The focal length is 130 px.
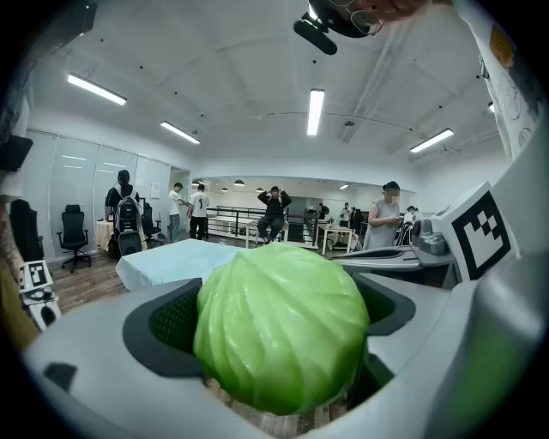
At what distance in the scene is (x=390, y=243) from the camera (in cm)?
128.6

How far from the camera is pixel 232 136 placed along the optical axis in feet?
11.90

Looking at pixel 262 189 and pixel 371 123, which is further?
pixel 262 189

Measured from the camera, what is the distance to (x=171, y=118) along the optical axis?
92.87 inches

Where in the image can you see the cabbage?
(280, 333)

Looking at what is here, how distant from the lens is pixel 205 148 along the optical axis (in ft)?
12.46

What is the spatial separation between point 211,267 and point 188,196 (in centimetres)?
414.5

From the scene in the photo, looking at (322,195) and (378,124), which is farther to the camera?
(322,195)

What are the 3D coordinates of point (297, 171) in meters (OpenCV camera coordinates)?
(0.609, -1.278, 3.476)

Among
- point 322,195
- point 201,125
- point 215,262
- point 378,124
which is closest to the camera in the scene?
point 215,262

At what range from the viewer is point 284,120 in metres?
2.98

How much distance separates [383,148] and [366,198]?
2.38m

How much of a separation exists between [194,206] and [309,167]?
328.1 cm

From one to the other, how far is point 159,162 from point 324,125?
14.871 ft

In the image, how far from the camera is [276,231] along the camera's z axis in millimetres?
2581

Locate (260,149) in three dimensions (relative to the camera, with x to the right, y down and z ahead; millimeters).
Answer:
(-445, -1984, 3559)

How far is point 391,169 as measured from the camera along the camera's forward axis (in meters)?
3.05

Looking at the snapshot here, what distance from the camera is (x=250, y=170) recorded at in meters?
3.65
